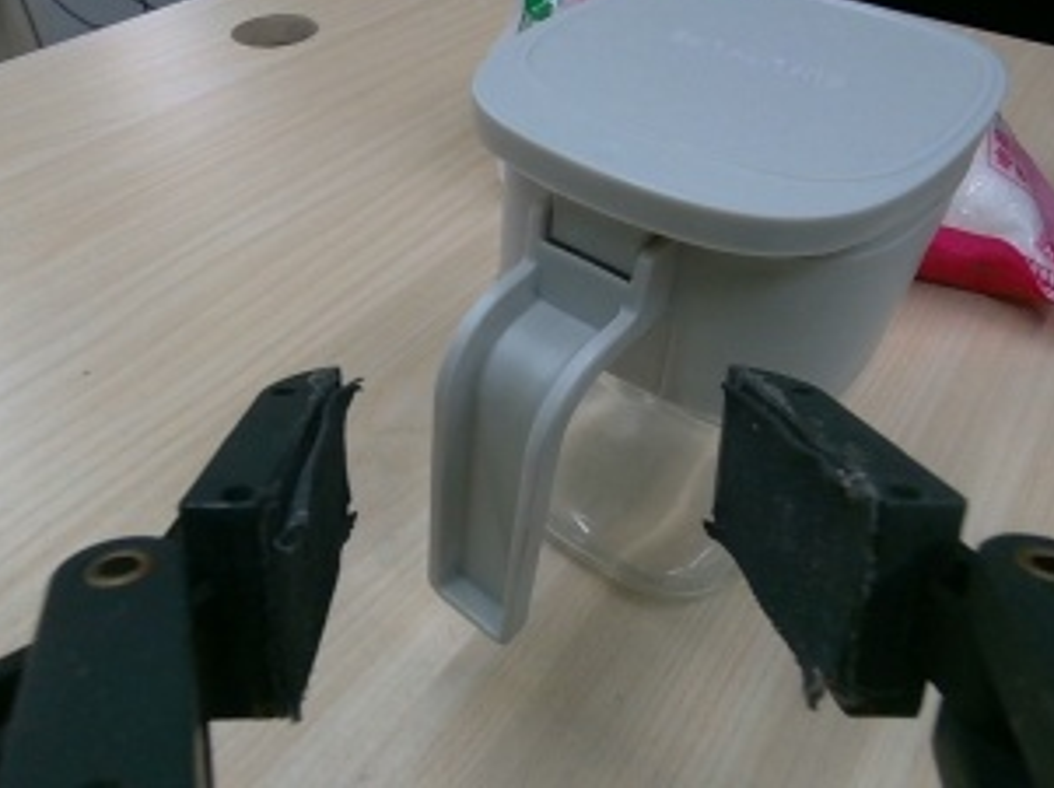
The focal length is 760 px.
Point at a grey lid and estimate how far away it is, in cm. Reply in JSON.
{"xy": [747, 113], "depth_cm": 11.8}
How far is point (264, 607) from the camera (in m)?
0.074
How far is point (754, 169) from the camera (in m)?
0.107
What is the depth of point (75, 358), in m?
0.241
